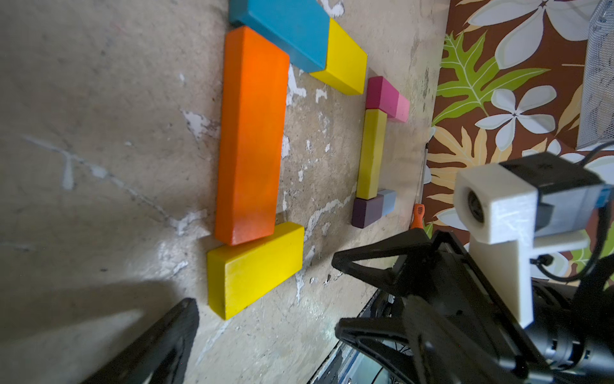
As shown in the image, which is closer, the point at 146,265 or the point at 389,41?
the point at 146,265

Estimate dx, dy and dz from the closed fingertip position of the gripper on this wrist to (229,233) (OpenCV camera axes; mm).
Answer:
(-35, -31, 4)

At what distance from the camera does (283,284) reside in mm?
160

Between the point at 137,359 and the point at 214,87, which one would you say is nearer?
the point at 137,359

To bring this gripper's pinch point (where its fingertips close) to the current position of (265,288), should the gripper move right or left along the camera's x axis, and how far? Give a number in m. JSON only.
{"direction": "left", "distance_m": 0.022}

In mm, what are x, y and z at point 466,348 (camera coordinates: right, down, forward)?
(50, 46, 67)

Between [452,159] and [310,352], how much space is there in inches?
24.68

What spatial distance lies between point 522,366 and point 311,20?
8.02 inches

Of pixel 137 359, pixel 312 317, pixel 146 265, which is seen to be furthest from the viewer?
pixel 312 317

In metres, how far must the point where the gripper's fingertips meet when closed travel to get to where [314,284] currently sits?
0.109

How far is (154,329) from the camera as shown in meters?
0.075

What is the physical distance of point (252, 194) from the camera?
0.104 metres

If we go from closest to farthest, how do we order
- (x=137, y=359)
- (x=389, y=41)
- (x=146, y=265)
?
1. (x=137, y=359)
2. (x=146, y=265)
3. (x=389, y=41)

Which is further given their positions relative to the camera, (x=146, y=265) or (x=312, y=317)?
(x=312, y=317)

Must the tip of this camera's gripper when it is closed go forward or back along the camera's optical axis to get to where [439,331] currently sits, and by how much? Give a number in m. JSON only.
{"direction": "back", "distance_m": 0.020}

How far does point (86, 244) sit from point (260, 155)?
0.225ft

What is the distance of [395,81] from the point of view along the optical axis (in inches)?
11.42

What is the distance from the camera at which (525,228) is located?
0.101 metres

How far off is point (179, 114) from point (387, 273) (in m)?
0.201

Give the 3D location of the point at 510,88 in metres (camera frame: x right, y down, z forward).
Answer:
(0.516, -0.236, 0.537)

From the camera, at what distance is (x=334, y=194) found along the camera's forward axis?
201 mm

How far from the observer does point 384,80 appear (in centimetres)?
21.7

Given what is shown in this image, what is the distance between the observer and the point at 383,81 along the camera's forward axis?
21.6 centimetres

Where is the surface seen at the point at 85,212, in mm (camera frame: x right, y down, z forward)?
(-71, 7, 69)

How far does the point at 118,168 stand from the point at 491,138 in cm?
74.8

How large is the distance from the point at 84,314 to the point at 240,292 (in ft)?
0.184

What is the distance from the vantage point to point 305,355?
0.677 feet
